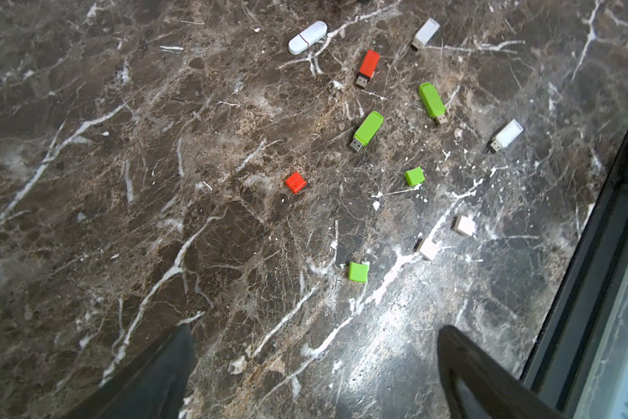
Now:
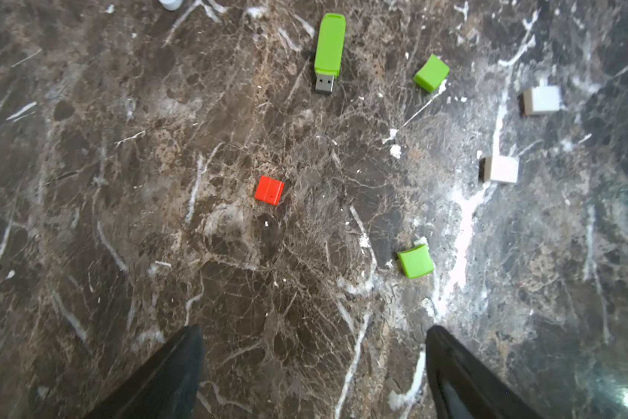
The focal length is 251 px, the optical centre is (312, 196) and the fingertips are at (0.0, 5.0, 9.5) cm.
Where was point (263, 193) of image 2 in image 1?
[291, 182]
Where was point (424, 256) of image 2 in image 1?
[364, 272]
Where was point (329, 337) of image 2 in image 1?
[285, 288]
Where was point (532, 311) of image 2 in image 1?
[409, 341]
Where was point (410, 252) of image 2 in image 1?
[357, 264]
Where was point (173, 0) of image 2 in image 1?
[296, 50]
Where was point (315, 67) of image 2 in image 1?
[355, 133]
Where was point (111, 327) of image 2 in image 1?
[151, 203]
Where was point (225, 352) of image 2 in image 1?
[216, 261]
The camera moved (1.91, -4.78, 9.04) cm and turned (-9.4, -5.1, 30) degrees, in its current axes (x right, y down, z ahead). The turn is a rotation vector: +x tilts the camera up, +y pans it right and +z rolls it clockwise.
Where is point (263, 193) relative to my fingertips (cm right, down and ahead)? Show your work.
Same point in image 1: (291, 182)
Lens distortion: small
Without the rotation = (291, 182) rotated by (9.4, 5.1, -30) degrees = (297, 149)
Parallax in y = 149 - 193 = -44 px
Pixels from centre = 149 - 196 = -47 px
Depth = (focal length * move down - pixels from centre * move ahead) / parallax = (251 * (-4.78) - (-47) * 9.04) / (-44) = (-1199.78 - (-424.88)) / (-44) = -774.9 / (-44) = 17.6 cm
Right of the camera = (x - centre x) * depth / focal length = (263 - 312) * 17.6 / 251 = -3.4 cm
Down from the camera = (y - centre y) * depth / focal length = (193 - 196) * 17.6 / 251 = -0.2 cm
From the fingertips = (right, down, depth) - fingertips = (-3.4, -0.2, 17.6) - (0.0, 5.0, 9.5) = (-3.4, -5.2, 8.1) cm
Between the fingers? no
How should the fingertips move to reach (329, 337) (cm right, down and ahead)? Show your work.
Same point in image 1: (285, 288)
Lens distortion: small
Without the rotation = (285, 288) rotated by (9.4, 5.1, -30) degrees = (344, 241)
Parallax in y = 241 - 337 = -96 px
Pixels from centre = 241 - 196 = 45 px
Depth = (focal length * move down - pixels from centre * move ahead) / parallax = (251 * (-4.78) - 45 * 9.04) / (-96) = (-1199.78 - 406.8) / (-96) = -1606.58 / (-96) = 16.7 cm
Right of the camera ≈ 1.2 cm
Down from the camera ≈ 8.7 cm
From the fingertips = (right, down, depth) - fingertips = (1.2, 8.7, 16.7) - (0.0, 5.0, 9.5) = (1.2, 3.7, 7.2) cm
Between the fingers? no
